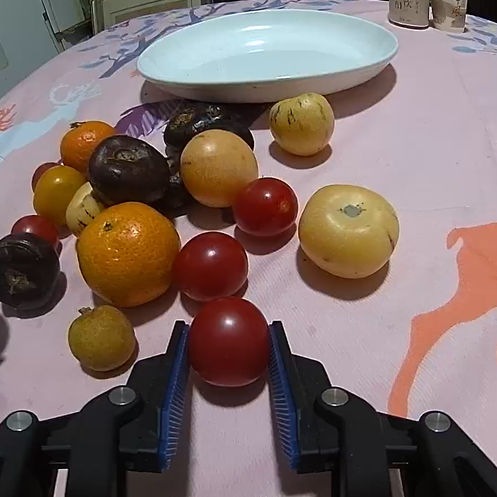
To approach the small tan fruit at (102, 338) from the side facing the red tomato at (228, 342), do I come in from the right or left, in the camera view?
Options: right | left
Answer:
right
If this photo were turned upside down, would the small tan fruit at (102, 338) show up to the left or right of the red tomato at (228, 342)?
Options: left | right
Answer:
right
